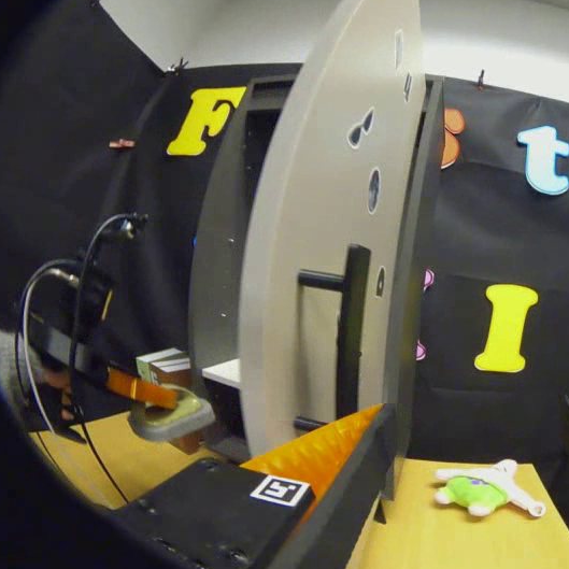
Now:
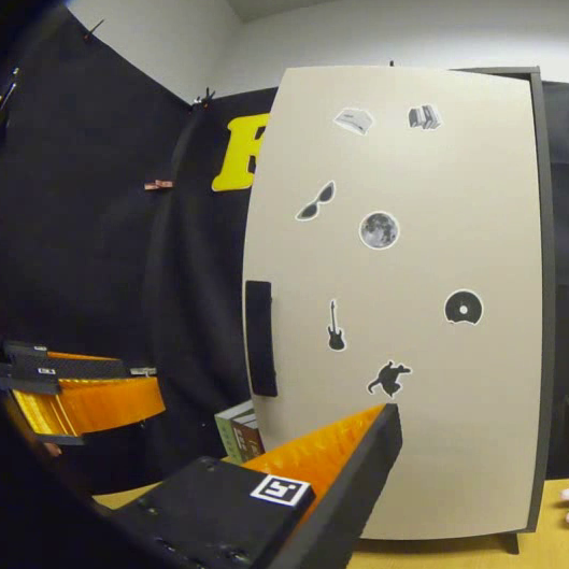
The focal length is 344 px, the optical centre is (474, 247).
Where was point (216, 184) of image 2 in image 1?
[171, 148]
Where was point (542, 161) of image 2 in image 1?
[420, 160]
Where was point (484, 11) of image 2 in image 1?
[455, 11]
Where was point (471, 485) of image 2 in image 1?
hidden
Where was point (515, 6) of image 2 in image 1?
[486, 10]
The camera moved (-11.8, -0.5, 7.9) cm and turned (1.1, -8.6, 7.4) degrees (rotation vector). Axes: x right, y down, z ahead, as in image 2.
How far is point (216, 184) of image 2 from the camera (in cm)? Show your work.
Match in image 1: (171, 148)
Lens distortion: too large to triangulate
Depth ≈ 93.5 cm
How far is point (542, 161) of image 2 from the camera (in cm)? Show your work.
Match in image 1: (420, 160)
Lens distortion: too large to triangulate
Depth ≈ 44.9 cm
